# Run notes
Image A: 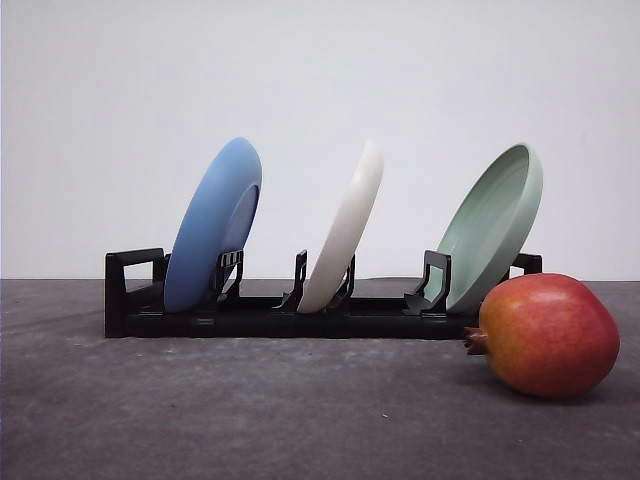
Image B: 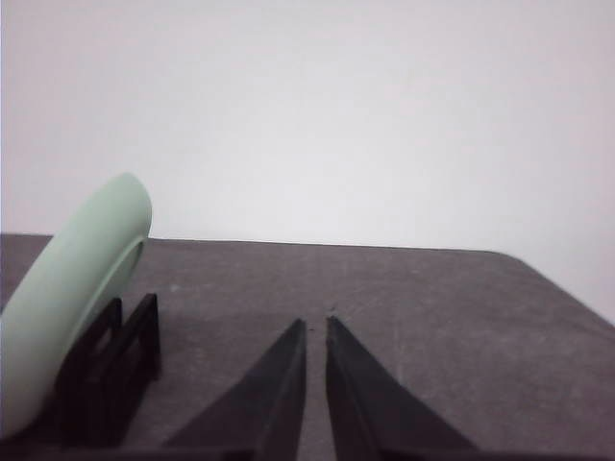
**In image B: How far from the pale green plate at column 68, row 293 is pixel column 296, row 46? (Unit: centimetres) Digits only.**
54.1

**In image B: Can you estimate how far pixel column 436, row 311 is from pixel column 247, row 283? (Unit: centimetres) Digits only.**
25.1

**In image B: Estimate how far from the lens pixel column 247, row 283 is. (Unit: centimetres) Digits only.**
59.1

